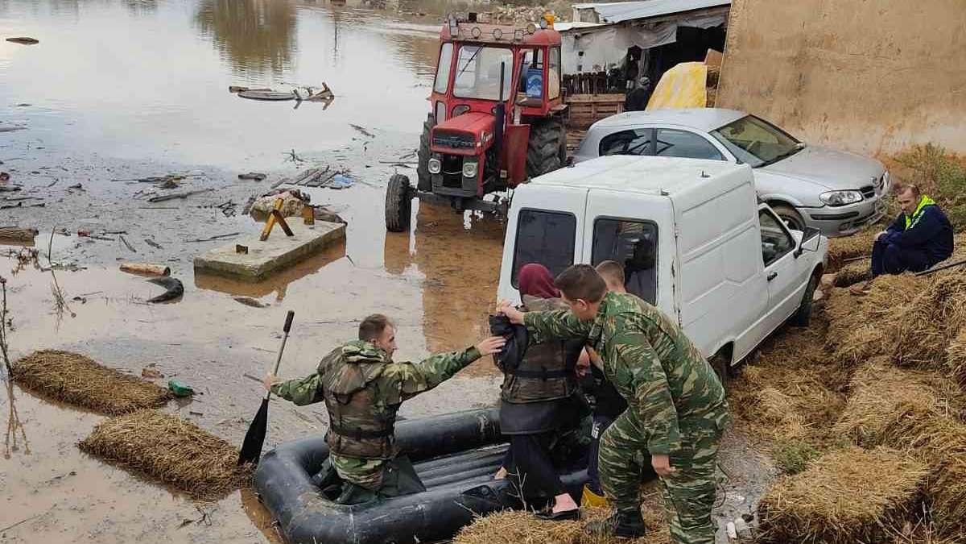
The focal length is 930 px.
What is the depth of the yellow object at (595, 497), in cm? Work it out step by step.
Endpoints: (580, 500), (607, 500)
Physical size ≈ 16.5 cm
Apparent size = 607 − 580 = 27 px
Depth = focal length × physical size ÷ apparent size = 930 × 16.5 ÷ 27 = 568.3 cm
